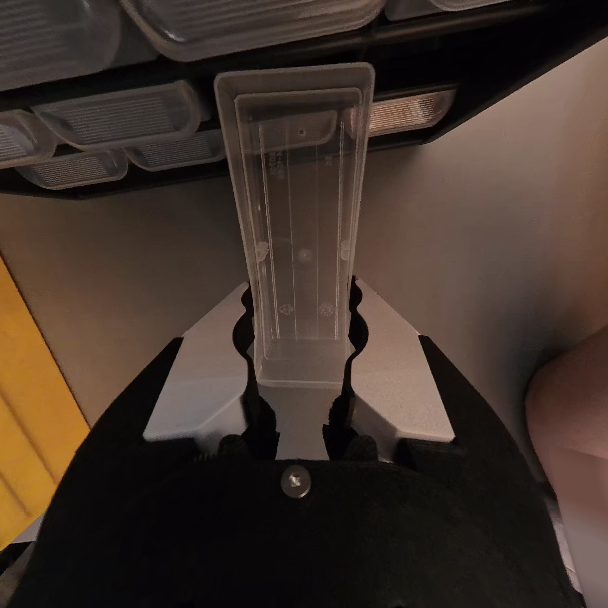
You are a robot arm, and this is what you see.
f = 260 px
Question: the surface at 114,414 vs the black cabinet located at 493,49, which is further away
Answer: the black cabinet located at 493,49

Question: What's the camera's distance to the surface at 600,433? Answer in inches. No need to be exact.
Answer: 7 inches

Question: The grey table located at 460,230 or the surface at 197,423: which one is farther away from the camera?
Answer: the grey table located at 460,230

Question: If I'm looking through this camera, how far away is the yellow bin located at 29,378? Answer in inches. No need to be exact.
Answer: 8 inches

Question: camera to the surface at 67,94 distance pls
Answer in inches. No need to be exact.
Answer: 3 inches

